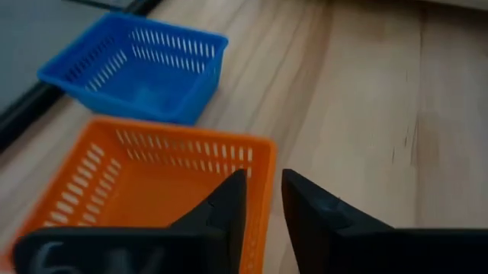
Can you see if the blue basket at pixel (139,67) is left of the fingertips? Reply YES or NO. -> YES
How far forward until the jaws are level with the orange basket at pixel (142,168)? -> 11.3 centimeters
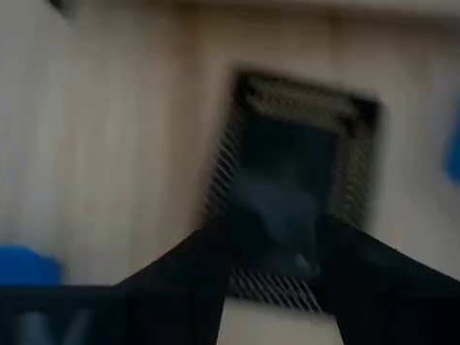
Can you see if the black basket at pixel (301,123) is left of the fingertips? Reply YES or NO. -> NO
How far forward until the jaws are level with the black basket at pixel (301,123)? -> 16.6 centimeters
